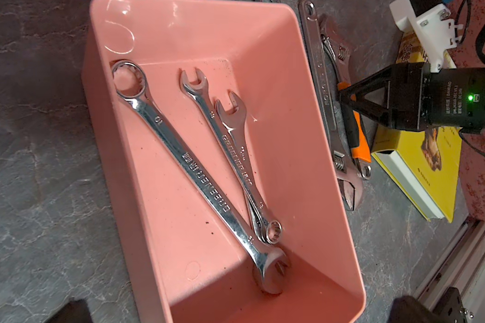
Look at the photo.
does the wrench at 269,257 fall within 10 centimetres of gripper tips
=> No.
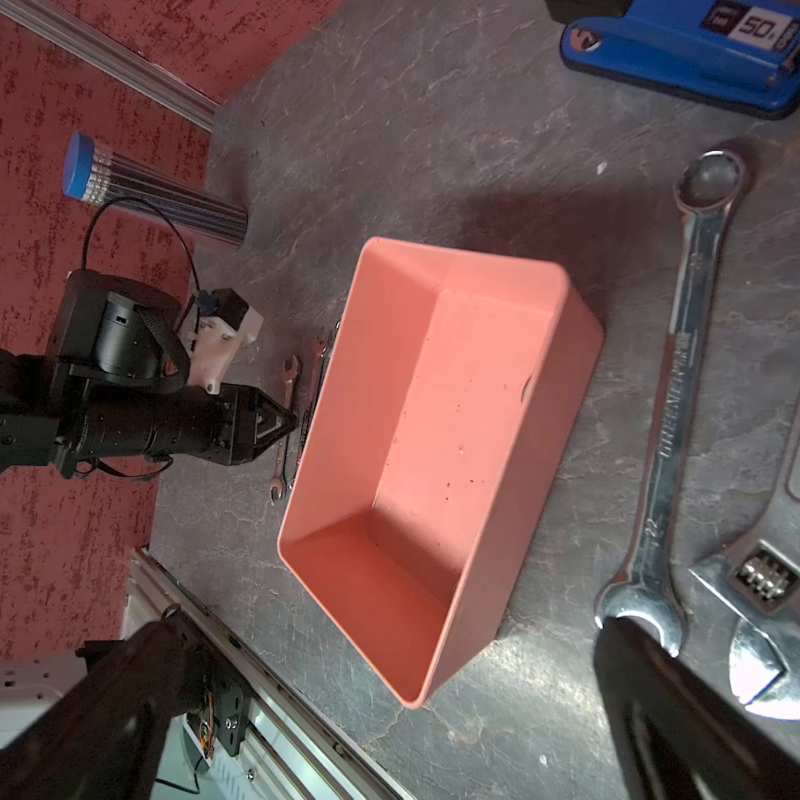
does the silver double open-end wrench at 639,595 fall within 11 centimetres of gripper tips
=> No.
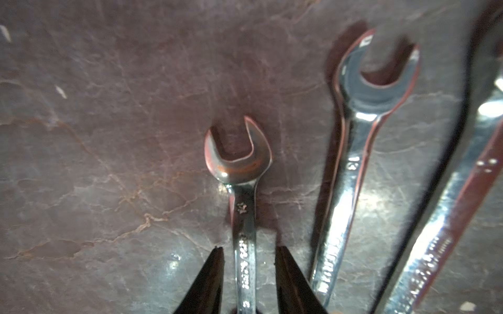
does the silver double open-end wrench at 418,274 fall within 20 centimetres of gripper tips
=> Yes.
